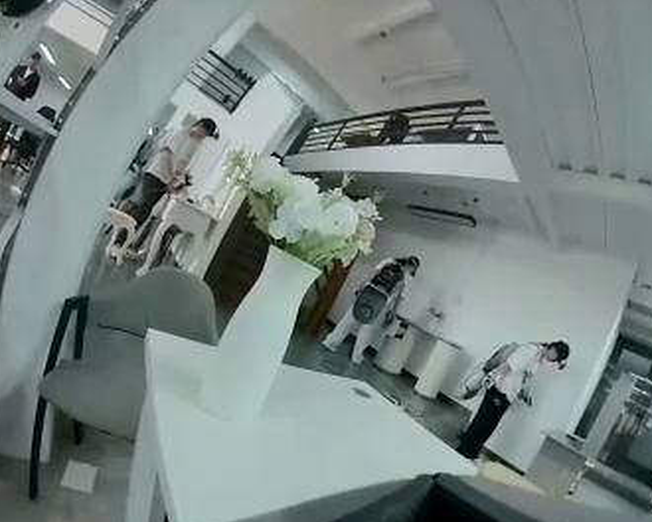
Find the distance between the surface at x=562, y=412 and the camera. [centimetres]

About 210.4 cm.

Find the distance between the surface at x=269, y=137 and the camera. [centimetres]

About 305.8 cm.

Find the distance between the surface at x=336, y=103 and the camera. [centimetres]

About 674.0 cm.

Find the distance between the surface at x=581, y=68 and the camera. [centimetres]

About 129.6 cm.

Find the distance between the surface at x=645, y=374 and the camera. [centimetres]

About 248.4 cm.

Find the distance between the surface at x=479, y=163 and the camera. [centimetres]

About 285.1 cm.

